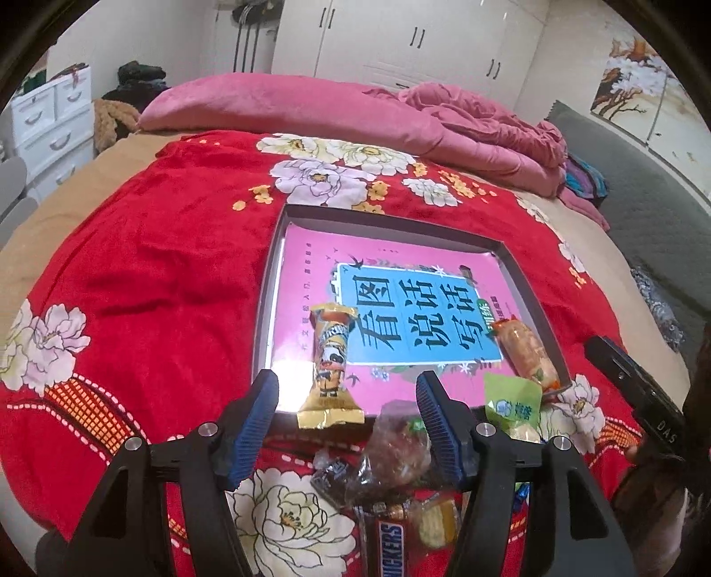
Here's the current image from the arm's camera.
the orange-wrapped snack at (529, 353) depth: 0.229 metres
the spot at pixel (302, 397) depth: 0.189 metres
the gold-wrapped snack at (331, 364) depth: 0.168 metres
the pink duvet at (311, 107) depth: 0.498 metres
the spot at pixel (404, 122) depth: 0.564 metres
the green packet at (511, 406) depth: 0.170 metres
